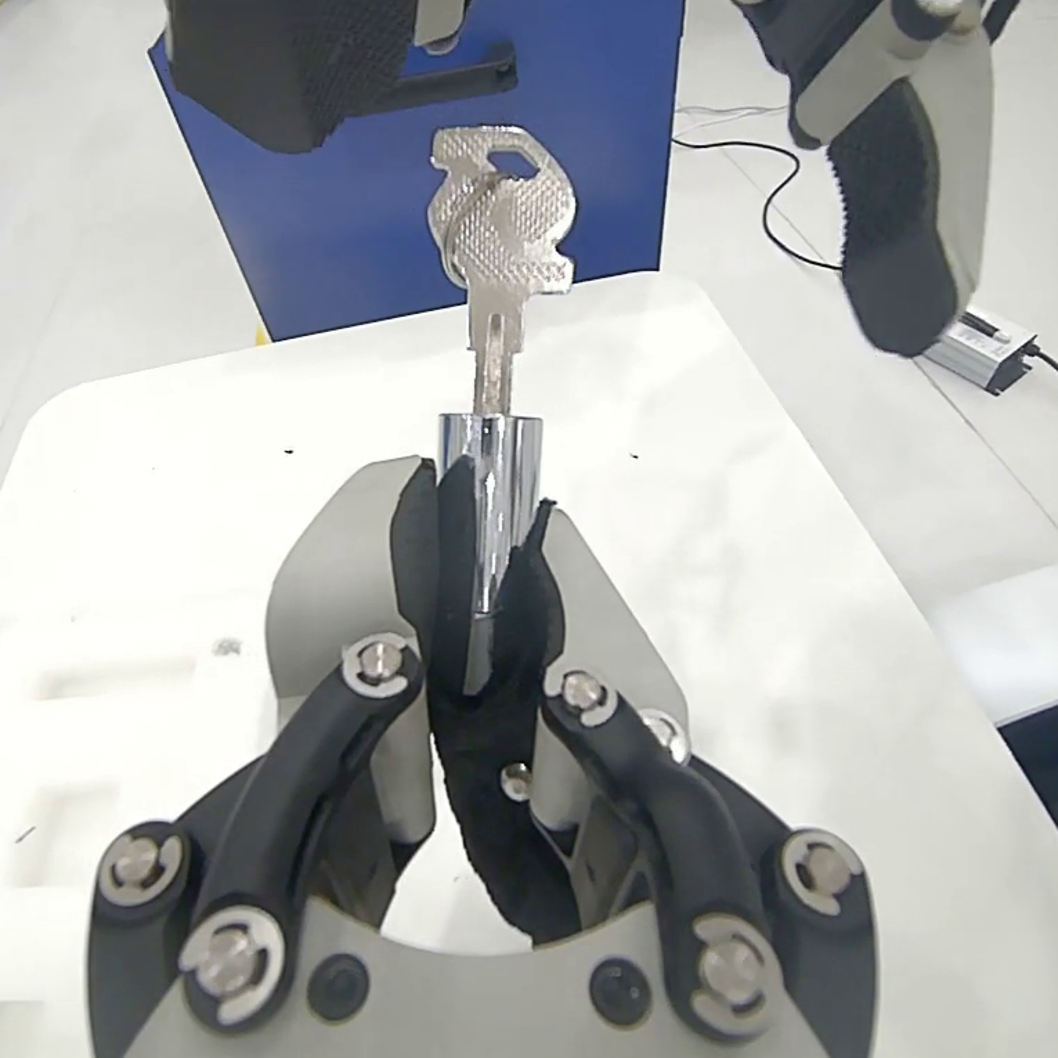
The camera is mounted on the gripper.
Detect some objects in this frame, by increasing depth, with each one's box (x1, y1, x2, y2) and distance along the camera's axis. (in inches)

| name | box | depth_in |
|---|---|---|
| silver key | [427, 126, 577, 415] | 4.9 |
| silver power adapter | [924, 307, 1036, 394] | 48.9 |

